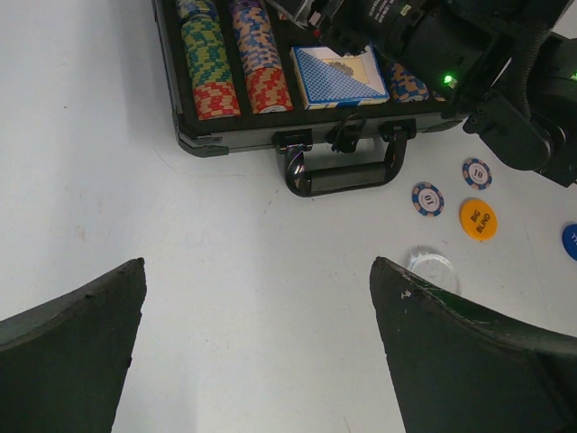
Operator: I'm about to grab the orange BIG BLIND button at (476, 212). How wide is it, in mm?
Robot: That'd be about 50 millimetres.
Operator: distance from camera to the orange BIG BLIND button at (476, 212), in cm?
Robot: It's 45.6 centimetres away.
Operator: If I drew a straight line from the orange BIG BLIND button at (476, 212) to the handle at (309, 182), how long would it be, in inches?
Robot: Roughly 8.6 inches.
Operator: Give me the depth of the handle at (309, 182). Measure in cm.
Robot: 39.0 centimetres, roughly.
